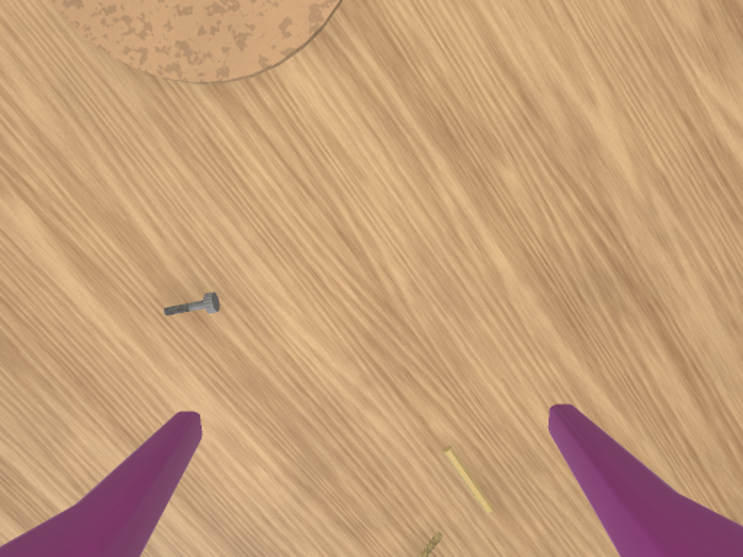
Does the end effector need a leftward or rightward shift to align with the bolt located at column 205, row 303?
Left
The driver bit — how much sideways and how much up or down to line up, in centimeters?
Right 3.6 centimeters, down 5.2 centimeters
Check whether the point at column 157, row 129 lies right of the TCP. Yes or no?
No
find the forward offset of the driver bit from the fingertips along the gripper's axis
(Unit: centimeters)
~4.2 centimeters
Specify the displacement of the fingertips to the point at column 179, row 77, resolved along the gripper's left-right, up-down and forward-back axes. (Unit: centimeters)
Left 6.1 centimeters, up 9.3 centimeters, forward 4.6 centimeters
